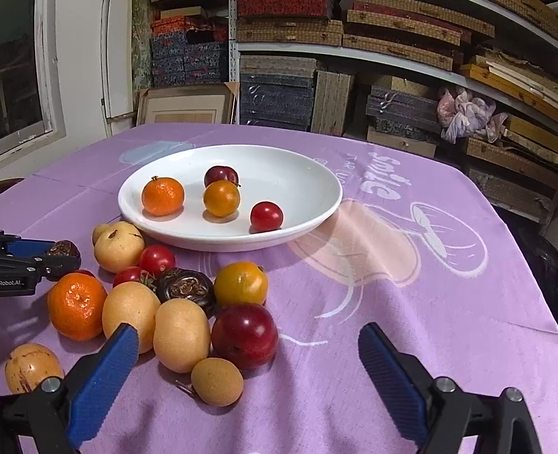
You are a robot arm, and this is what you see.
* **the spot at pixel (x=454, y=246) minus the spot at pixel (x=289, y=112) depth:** -107 centimetres
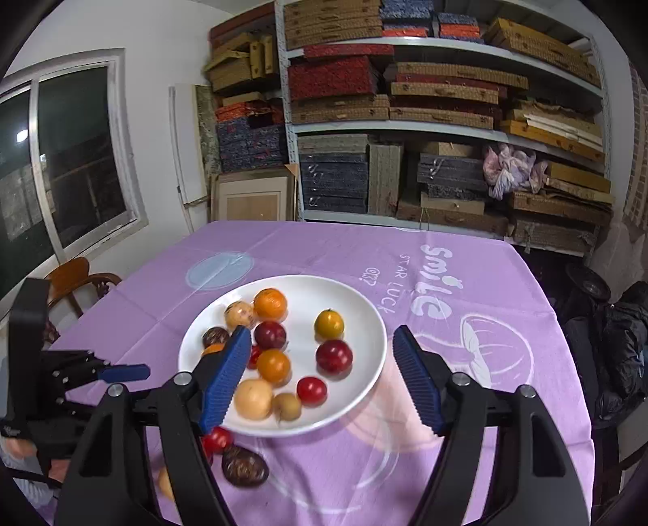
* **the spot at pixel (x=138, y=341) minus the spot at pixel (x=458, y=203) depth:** -77 centimetres
